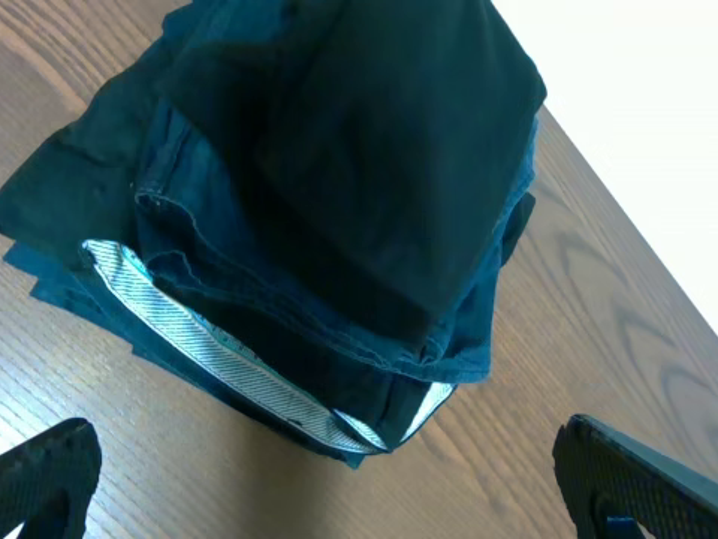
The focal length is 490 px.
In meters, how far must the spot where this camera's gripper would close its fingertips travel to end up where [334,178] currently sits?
0.17

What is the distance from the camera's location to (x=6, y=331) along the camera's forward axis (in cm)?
27.0

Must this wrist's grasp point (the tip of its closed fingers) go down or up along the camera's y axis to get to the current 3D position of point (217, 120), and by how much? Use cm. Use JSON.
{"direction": "up", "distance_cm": 10.3}

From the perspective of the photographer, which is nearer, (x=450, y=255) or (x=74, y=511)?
(x=74, y=511)

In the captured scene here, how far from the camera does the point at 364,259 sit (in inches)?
10.73

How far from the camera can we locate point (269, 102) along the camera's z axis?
0.724ft

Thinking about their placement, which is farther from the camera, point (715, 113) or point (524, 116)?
point (715, 113)

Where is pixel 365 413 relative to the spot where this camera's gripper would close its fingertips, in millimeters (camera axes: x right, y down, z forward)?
(10, 56, 207)

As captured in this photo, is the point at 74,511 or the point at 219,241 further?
the point at 219,241

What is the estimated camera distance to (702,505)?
0.07 metres

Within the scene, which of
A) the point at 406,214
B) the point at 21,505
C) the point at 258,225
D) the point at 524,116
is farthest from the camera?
the point at 524,116

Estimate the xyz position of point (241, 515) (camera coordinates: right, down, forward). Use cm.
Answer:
(-8.0, 16.6, 32.2)

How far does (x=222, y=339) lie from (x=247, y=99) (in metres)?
0.13

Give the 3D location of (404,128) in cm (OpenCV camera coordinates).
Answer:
(2.3, -7.3, 25.2)

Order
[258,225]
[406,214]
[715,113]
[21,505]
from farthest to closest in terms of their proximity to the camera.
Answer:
[715,113] > [406,214] > [258,225] > [21,505]

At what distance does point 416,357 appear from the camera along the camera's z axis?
0.31 m

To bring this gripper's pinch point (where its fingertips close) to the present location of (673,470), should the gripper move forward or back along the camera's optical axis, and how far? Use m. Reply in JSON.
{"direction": "back", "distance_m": 0.020}

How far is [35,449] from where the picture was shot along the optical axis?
0.07 meters

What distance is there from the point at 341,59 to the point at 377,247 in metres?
0.10

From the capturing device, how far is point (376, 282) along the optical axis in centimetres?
28.0

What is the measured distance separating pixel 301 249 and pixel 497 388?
0.864ft

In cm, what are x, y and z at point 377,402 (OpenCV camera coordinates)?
(1.1, 8.3, 30.7)

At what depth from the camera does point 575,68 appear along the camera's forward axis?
0.47 m

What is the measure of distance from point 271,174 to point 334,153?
33 millimetres

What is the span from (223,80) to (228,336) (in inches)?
5.23

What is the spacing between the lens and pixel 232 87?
0.22 meters

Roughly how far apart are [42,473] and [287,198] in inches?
7.15
